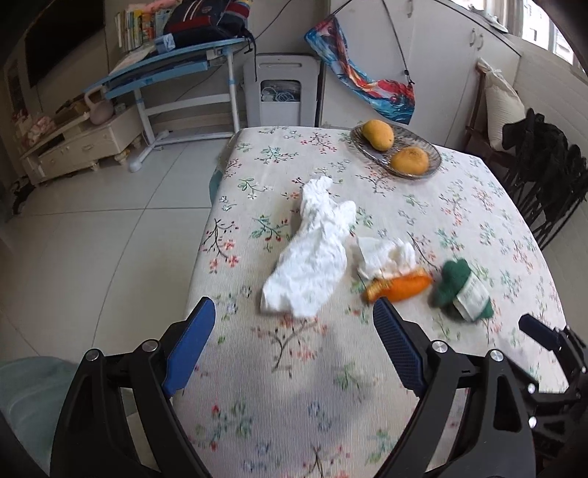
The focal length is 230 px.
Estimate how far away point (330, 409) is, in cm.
11.8
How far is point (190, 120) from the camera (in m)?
1.21
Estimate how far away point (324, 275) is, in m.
0.16
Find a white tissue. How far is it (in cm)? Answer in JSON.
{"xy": [311, 266], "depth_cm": 16.3}
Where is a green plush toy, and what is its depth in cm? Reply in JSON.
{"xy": [460, 289], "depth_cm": 14.9}
